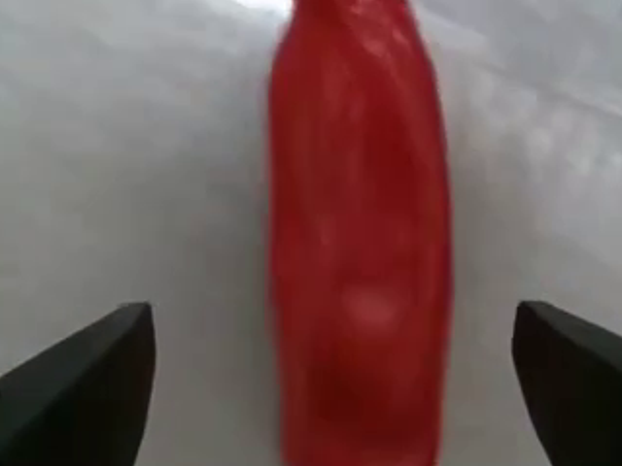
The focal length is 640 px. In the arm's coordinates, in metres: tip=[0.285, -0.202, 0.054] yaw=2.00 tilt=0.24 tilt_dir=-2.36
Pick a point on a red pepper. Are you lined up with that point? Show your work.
Red pepper: at (360, 282)
Where the gripper would land: (338, 311)
Offset right in the image ≈ 0.005 m
Offset up in the image ≈ 0.006 m
Image right, in the arm's axes = (cos(yaw), sin(yaw)) = (cos(2.00), sin(2.00)) = (-0.416, 0.909)
Image up, in the arm's axes = (-sin(yaw), cos(yaw)) = (-0.909, -0.416)
Move = offset right × image right + offset up × image up = 0.005 × (-0.416, 0.909) + 0.006 × (-0.909, -0.416) = (-0.008, 0.002) m
New position = tip + move = (0.285, -0.202) + (-0.008, 0.002) = (0.277, -0.200) m
Distance to move = √((-0.008)² + 0.002²) = 0.008 m
Lined up (within 0.02 m)? 0.008 < 0.02, so yes
